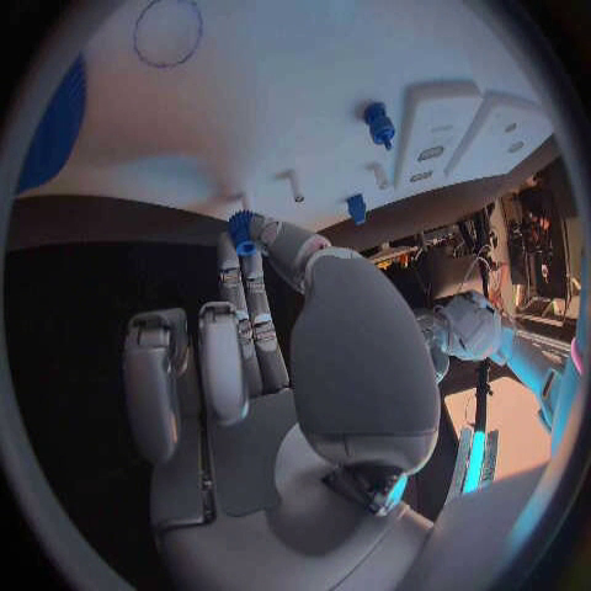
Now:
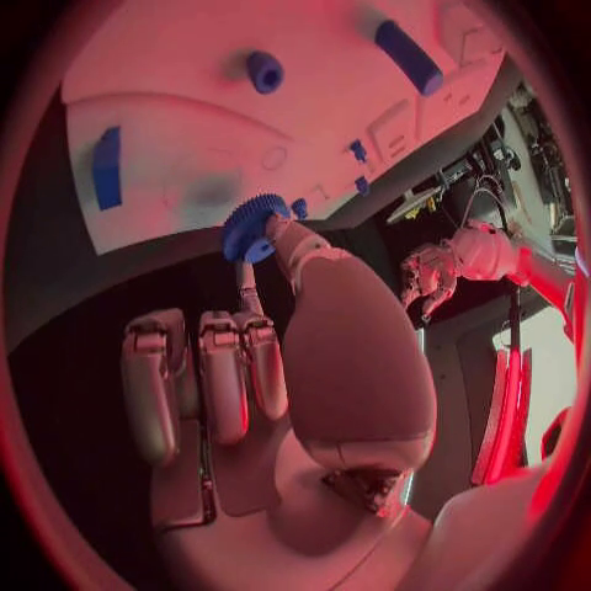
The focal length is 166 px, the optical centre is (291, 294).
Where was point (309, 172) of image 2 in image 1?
[275, 131]
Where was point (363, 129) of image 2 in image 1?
[401, 91]
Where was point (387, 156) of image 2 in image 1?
[407, 176]
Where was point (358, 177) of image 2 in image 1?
[355, 195]
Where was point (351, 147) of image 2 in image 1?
[369, 115]
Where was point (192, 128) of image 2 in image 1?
out of view
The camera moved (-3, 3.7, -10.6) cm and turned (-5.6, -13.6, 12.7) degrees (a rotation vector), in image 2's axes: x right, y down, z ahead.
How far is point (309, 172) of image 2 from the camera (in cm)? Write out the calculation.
Match in image 1: (275, 131)
Lens distortion: too large to triangulate
Depth ≈ 17.6 cm
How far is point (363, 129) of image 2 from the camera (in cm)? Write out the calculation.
Match in image 1: (401, 91)
Lens distortion: too large to triangulate
Depth ≈ 13.5 cm
